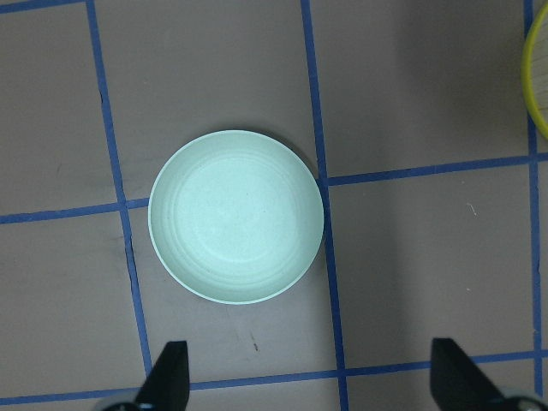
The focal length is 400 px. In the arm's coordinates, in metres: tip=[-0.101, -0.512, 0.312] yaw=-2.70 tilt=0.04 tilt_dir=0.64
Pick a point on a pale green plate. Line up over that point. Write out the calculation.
Pale green plate: pixel (236, 209)
Going straight down, the gripper lands at: (297, 224)
Error right in the image ≈ -0.073 m
Error up in the image ≈ 0.019 m
Image right, in the arm's axes = (cos(yaw), sin(yaw)) = (cos(-2.70), sin(-2.70)) = (-0.904, -0.427)
Image up, in the arm's axes = (-sin(yaw), cos(yaw)) = (0.427, -0.904)
Move = error right × image right + error up × image up = -0.073 × (-0.904, -0.427) + 0.019 × (0.427, -0.904) = (0.074, 0.014) m
Goal = tip + move = (-0.101, -0.512) + (0.074, 0.014) = (-0.027, -0.498) m
Length of the move = √(0.074² + 0.014²) = 0.075 m
Already lined up (within 0.02 m)? 0.075 ≥ 0.02, so no
